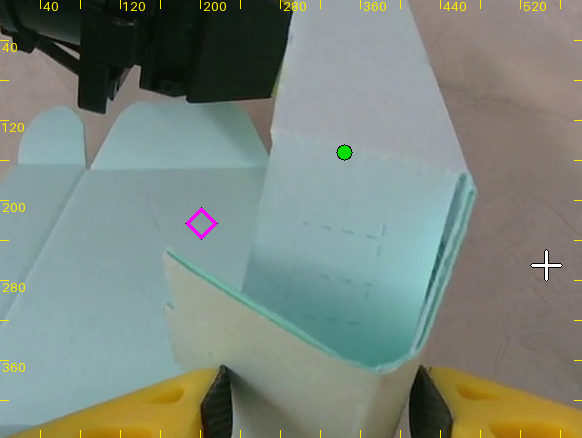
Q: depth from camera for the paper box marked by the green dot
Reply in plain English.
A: Looks like 86 mm.
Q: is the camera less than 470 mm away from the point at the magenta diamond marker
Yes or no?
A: yes
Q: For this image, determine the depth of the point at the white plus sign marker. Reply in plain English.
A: Approximately 220 mm.
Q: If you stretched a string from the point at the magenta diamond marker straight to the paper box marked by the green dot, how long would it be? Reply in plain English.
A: Straight line: 180 mm.
